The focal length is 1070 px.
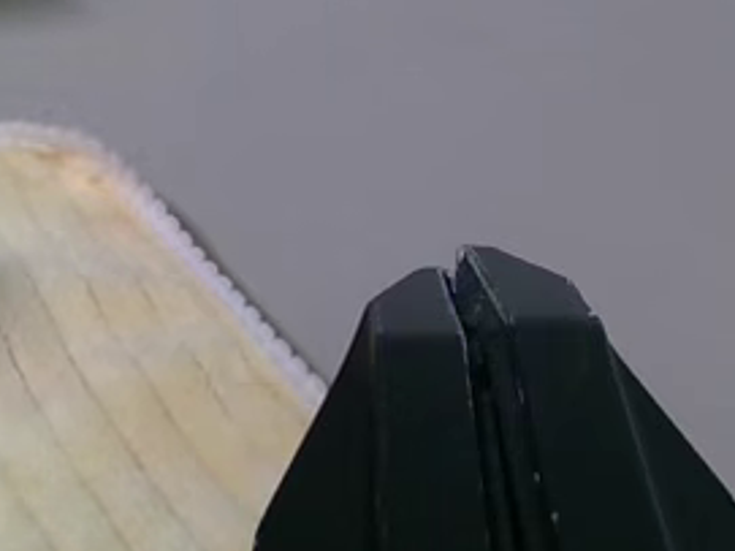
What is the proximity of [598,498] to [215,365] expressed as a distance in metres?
0.20

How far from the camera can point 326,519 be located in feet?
0.22

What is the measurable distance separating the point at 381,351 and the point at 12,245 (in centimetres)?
23.9

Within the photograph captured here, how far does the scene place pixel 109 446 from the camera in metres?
0.23

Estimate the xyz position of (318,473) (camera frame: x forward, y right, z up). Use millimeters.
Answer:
(70, -3, -13)

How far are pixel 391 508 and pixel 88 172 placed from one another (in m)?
0.28

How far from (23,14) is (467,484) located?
42.8 cm

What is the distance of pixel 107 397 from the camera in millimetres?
245

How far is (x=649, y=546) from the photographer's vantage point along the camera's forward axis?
6.3cm

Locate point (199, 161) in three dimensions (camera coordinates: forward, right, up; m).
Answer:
(0.346, -0.054, 0.038)

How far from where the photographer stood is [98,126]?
1.202 ft

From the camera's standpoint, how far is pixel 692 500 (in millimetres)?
68

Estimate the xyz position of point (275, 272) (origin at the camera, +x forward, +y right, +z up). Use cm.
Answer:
(29.8, -2.5, 0.1)

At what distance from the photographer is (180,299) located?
282mm

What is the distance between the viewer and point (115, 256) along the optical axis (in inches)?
11.62

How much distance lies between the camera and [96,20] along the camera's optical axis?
0.44 metres
